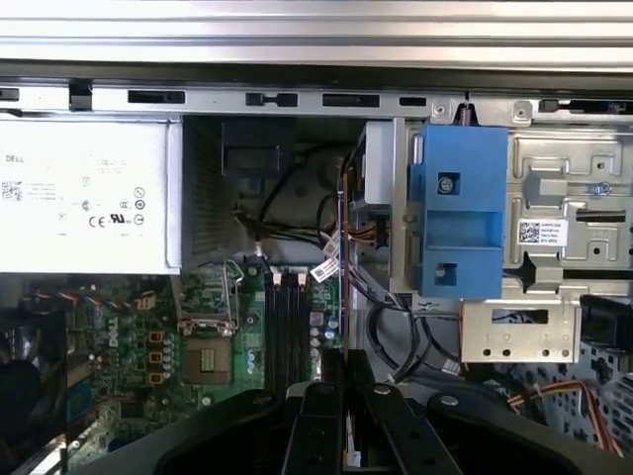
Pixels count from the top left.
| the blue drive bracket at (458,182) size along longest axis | 8 centimetres |
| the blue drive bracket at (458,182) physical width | 4 centimetres |
